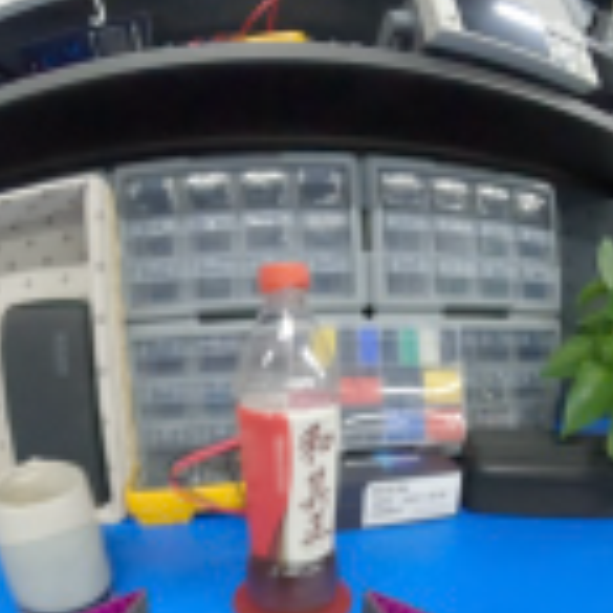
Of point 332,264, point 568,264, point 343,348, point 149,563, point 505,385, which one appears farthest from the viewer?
point 568,264

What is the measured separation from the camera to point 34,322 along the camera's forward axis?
0.38m

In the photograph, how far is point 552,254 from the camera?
56.2 cm

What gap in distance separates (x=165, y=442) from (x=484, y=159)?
635 millimetres

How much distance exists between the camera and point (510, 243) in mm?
553

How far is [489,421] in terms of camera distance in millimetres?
558

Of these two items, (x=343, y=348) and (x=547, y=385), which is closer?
(x=343, y=348)

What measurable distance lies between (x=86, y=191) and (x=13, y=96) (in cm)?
13.3

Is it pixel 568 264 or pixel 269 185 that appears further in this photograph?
pixel 568 264

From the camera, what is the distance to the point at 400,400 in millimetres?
472

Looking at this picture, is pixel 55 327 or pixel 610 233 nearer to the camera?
pixel 55 327

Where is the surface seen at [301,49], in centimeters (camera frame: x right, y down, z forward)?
(0.3, -23.9, 36.9)

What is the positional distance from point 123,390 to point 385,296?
0.31m

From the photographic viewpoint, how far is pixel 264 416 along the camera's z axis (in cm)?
24.8

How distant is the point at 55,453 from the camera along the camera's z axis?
390 mm

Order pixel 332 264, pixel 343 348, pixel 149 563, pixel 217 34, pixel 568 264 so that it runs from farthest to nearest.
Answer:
pixel 568 264 → pixel 217 34 → pixel 332 264 → pixel 343 348 → pixel 149 563

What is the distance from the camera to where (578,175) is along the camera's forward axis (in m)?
0.69

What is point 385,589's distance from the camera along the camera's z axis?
0.30 metres

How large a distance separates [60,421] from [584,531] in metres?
0.54

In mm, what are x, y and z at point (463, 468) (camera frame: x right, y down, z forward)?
(164, 155, 426)

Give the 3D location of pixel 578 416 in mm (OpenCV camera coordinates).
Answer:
(274, 89, 386)

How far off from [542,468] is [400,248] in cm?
28.8

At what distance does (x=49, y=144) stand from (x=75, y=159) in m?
0.09
